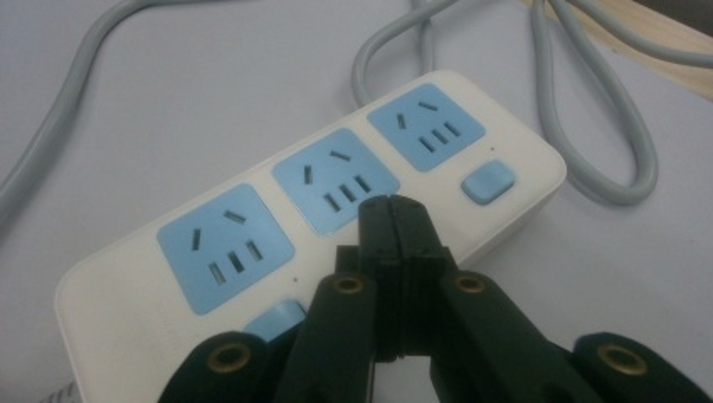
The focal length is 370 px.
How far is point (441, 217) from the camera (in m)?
0.121
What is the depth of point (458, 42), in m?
0.206
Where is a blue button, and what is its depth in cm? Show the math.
Pixel: (488, 182)
Opposite edges: (478, 168), (499, 196)
Size in the image = sqrt((499 - 478)^2 + (196 - 168)^2) = 35 px
True size: about 1.2 cm
Depth = focal length * true size / size in the image = 370 * 1.2 / 35 = 12.7 cm
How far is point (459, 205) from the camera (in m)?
0.123
